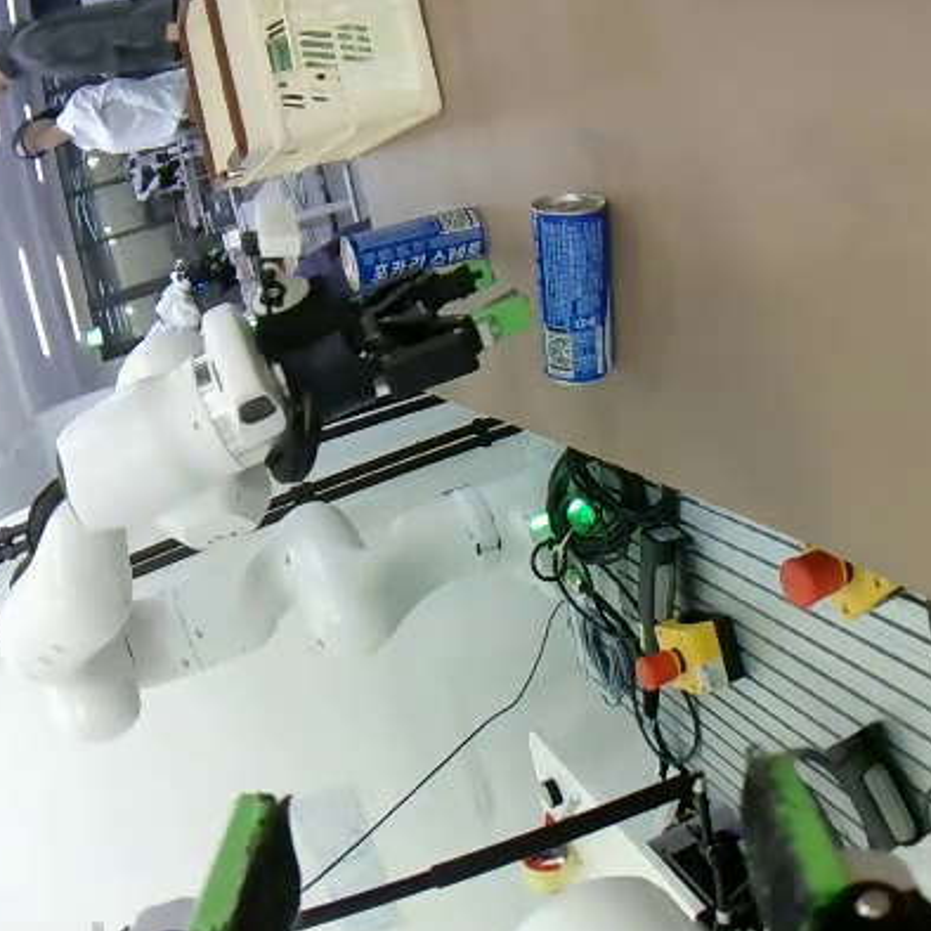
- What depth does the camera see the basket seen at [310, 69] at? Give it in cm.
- The basket seen at [310, 69] sits about 68.8 cm away.
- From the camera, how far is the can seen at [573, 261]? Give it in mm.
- I'd say 565 mm.
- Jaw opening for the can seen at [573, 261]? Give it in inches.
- Just about 2.0 in.
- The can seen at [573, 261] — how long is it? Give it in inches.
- About 5.4 in.
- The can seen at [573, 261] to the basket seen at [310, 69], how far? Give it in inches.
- Straight line: 14.3 in.
